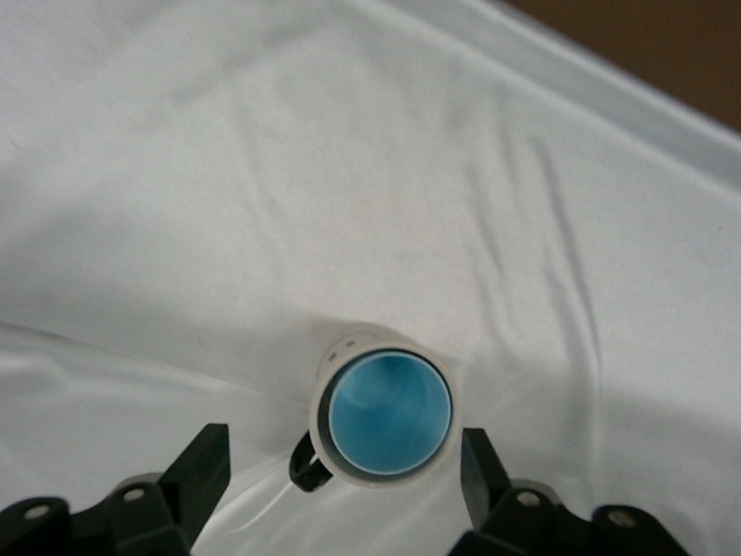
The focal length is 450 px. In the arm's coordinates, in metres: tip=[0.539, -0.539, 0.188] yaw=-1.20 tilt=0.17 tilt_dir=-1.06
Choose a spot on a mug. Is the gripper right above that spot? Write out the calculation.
Mug: pixel (352, 348)
Spot straight below the gripper: (326, 373)
Offset right in the picture ≈ 0.019 m
Offset up in the picture ≈ 0.012 m
Picture right, in the arm's axes = (cos(yaw), sin(yaw)) = (cos(-1.20), sin(-1.20)) = (0.362, -0.932)
Picture up, in the arm's axes = (-sin(yaw), cos(yaw)) = (0.932, 0.362)
Move = offset right × picture right + offset up × picture up = 0.019 × (0.362, -0.932) + 0.012 × (0.932, 0.362) = (0.018, -0.013) m
Goal = tip + move = (0.539, -0.539) + (0.018, -0.013) = (0.557, -0.552) m
Length of the move = √(0.018² + (-0.013)²) = 0.022 m
Lined up (within 0.02 m)? 0.022 ≥ 0.02, so no
